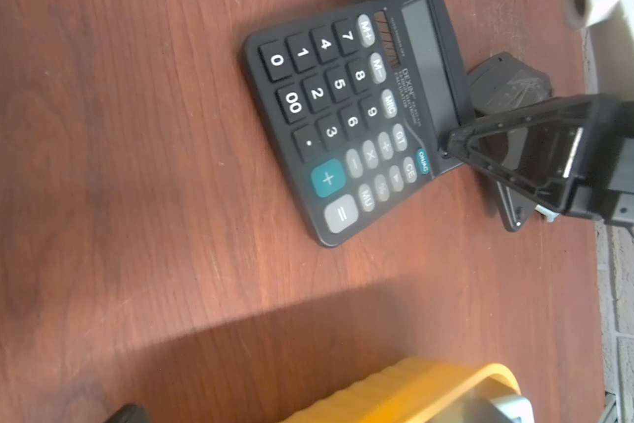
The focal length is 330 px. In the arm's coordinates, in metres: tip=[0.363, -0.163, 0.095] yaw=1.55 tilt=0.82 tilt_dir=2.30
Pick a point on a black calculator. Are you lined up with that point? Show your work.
Black calculator: pixel (356, 76)
Going straight down, the gripper lands at: (200, 341)
Gap right in the image ≈ 0.084 m
Gap up in the image ≈ 0.140 m
Image right, in the arm's axes = (cos(yaw), sin(yaw)) = (cos(1.55), sin(1.55)) = (0.021, 1.000)
Image up, in the arm's axes = (-sin(yaw), cos(yaw)) = (-1.000, 0.021)
Move = gap right × image right + gap up × image up = 0.084 × (0.021, 1.000) + 0.140 × (-1.000, 0.021) = (-0.138, 0.087) m
Goal = tip + move = (0.363, -0.163) + (-0.138, 0.087) = (0.225, -0.076) m
Length of the move = √((-0.138)² + 0.087²) = 0.163 m
Lined up (within 0.02 m)? 0.163 ≥ 0.02, so no
